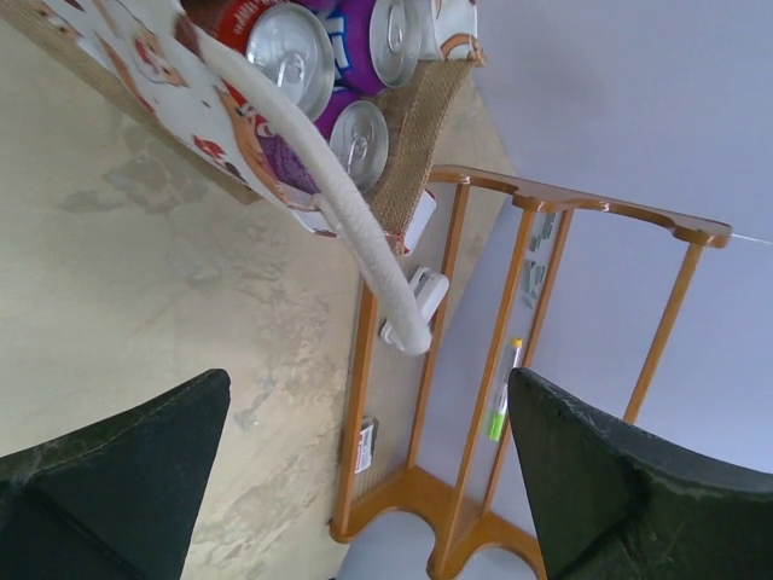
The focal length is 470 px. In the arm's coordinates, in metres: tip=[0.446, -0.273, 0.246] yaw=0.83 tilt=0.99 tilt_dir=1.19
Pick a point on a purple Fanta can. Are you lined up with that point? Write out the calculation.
Purple Fanta can: at (375, 35)
Going straight down, the gripper lands at: (45, 219)
Error right in the picture ≈ 0.145 m
Error up in the picture ≈ 0.089 m
Picture right, in the arm's axes = (cos(yaw), sin(yaw)) = (cos(0.83), sin(0.83)) = (0.675, 0.738)
Picture up, in the arm's axes = (-sin(yaw), cos(yaw)) = (-0.738, 0.675)
Move = error right * picture right + error up * picture up = 0.145 * (0.675, 0.738) + 0.089 * (-0.738, 0.675) = (0.032, 0.167) m
Target = tip + move = (0.446, -0.273) + (0.032, 0.167) = (0.478, -0.106) m
Distance to move = sqrt(0.032^2 + 0.167^2) = 0.170 m
Lined up (within 0.02 m)? 0.170 >= 0.02, so no
